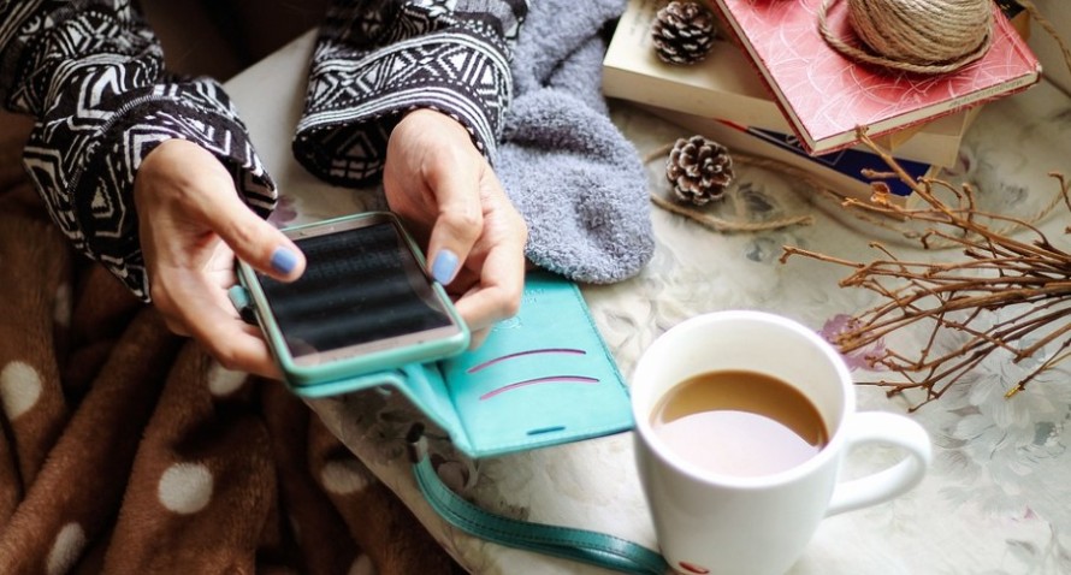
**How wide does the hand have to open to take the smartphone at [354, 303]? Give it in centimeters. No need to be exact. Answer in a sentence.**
To grasp the smartphone at [354, 303], the gripper must open about 7 cm.

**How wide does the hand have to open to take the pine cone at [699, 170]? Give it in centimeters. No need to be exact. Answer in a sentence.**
To grasp the pine cone at [699, 170], the gripper must open about 4 cm.

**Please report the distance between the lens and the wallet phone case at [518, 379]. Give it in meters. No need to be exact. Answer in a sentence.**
The depth of the wallet phone case at [518, 379] is 0.66 m.

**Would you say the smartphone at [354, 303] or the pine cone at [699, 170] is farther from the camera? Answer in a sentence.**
Between the smartphone at [354, 303] and the pine cone at [699, 170], the object deeper in the scene is the pine cone.

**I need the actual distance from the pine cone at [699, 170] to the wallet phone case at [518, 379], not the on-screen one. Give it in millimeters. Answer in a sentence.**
The distance from the pine cone at [699, 170] to the wallet phone case at [518, 379] is 169 mm.

